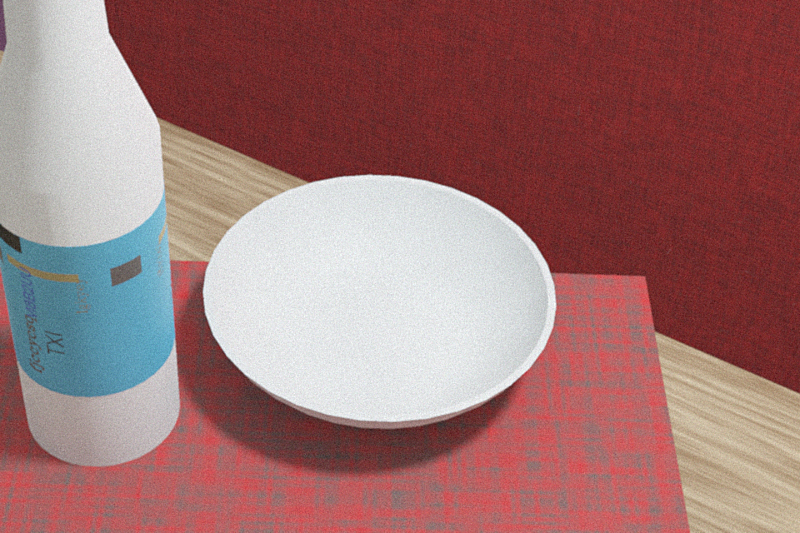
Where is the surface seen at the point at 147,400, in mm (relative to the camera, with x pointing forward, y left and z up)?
(572, 95, -51)

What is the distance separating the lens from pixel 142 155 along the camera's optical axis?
0.501m

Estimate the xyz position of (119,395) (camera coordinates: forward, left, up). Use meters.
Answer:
(0.560, 0.104, -0.048)

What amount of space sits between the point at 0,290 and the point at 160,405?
11.5 centimetres

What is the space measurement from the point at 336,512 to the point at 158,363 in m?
0.088

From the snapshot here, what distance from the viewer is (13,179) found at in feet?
1.612

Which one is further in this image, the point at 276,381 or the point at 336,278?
the point at 336,278

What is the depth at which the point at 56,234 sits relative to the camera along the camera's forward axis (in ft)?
1.647

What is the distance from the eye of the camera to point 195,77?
125.2 cm

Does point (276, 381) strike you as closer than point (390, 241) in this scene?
Yes

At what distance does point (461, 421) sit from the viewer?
2.002ft

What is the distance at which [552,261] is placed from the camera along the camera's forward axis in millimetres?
1161

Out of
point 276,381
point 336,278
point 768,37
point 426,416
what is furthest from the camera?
point 768,37

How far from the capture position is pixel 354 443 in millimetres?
599

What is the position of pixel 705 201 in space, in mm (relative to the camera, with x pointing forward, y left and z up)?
(1051, -212, 45)

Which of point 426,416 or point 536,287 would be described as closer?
point 426,416

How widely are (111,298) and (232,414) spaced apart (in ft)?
0.326

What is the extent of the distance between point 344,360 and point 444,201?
0.288 feet

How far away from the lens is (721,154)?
1020 millimetres

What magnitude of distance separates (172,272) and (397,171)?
0.543 meters

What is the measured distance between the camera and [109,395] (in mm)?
558

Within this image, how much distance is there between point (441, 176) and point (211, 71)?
0.217 meters

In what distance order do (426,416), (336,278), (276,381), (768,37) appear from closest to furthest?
(426,416) < (276,381) < (336,278) < (768,37)
